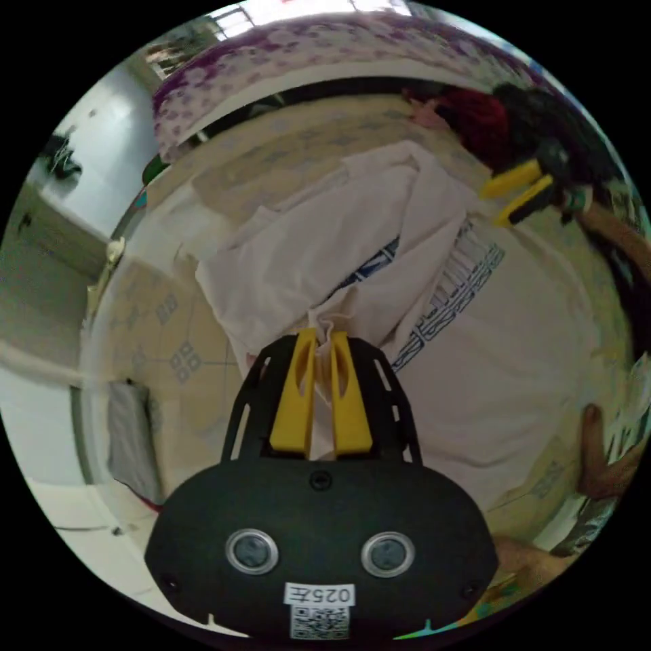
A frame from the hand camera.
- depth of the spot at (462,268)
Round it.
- 24 cm
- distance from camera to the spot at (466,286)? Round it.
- 23 cm
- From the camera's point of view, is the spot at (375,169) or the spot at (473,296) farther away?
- the spot at (375,169)
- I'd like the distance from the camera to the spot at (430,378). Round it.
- 21 cm
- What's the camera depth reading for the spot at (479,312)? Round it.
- 22 cm
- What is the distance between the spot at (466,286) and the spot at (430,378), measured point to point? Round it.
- 14 cm
